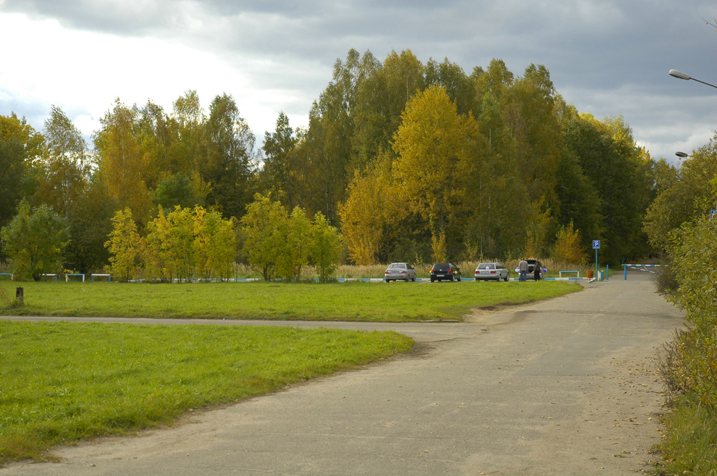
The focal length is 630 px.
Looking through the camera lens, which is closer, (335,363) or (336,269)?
(335,363)

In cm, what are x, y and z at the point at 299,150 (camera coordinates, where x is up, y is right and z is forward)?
(1071, -718, 7694)

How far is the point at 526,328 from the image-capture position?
18781 mm

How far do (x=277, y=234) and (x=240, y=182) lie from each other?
36.4m

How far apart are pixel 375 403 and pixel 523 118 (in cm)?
5873

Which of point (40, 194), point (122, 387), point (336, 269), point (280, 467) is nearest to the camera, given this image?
point (280, 467)

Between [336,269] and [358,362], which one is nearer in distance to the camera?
[358,362]

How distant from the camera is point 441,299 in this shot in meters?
27.5

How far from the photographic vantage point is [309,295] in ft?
95.8

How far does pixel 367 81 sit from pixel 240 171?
21917 mm

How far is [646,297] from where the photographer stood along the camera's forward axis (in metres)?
30.2

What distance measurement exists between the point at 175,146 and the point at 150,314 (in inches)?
2245

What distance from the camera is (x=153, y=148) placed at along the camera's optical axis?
73.6m

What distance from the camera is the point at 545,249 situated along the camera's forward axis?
196 ft

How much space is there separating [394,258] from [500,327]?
124ft

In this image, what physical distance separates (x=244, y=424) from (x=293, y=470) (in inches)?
83.2

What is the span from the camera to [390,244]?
58719mm

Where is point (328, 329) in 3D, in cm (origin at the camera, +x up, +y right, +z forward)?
(-250, -82, 1720)

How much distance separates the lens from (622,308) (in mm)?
24844

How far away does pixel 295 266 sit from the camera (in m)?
43.0

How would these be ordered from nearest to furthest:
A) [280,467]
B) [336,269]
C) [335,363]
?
[280,467]
[335,363]
[336,269]

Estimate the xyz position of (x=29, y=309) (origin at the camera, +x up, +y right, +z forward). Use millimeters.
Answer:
(-2640, -12110, 23281)

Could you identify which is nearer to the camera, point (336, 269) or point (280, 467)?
point (280, 467)
